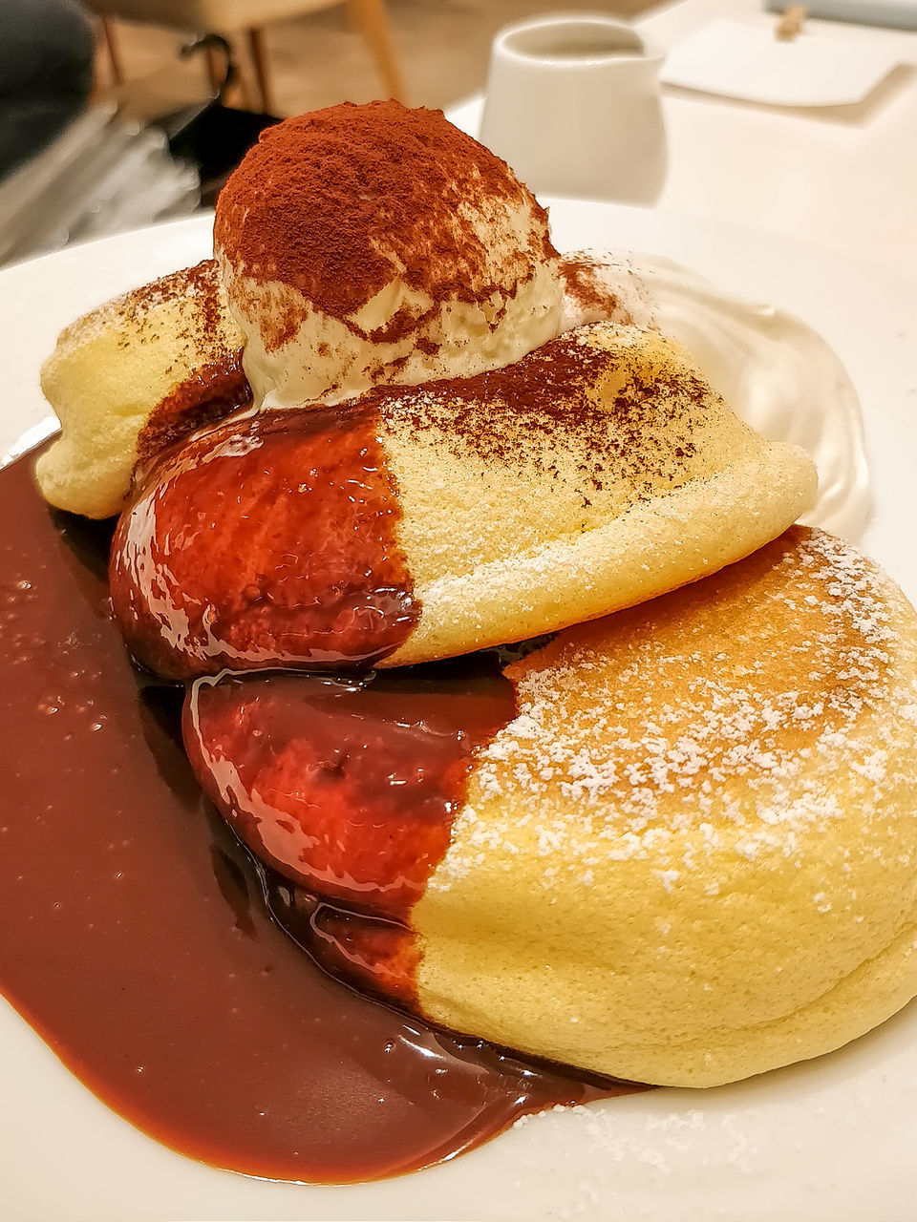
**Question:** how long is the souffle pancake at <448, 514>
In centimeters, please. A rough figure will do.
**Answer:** Approximately 11cm.

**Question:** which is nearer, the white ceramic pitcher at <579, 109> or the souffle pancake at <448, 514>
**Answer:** The souffle pancake.

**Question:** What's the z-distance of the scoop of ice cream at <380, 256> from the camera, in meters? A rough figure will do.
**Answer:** Roughly 0.21m from the viewpoint.

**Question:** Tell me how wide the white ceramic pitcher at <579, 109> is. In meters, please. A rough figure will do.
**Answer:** Somewhere near 0.05m.

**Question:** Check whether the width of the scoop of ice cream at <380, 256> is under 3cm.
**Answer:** nope

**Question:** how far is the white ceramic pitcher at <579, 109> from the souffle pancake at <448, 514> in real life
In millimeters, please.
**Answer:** It comes to 157mm.

